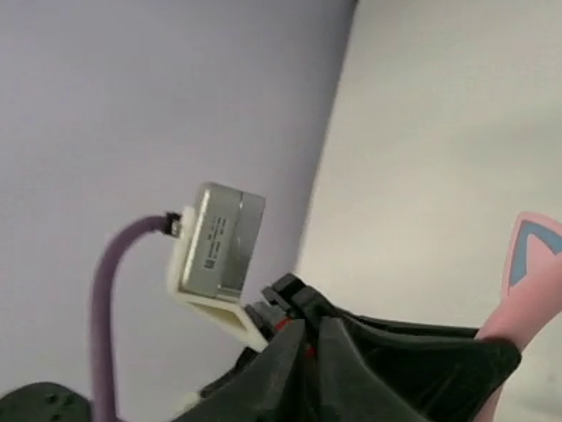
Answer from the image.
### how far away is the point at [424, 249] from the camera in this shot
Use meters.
Somewhere near 0.510 meters.

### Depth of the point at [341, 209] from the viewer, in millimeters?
I'd say 678 millimeters.

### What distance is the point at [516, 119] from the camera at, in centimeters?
Maybe 44.8 centimeters.

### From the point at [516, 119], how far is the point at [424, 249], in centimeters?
They're about 14.0 centimeters apart.

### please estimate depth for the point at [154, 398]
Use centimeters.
It's about 73.9 centimeters away.

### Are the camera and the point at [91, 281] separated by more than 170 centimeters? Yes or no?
no

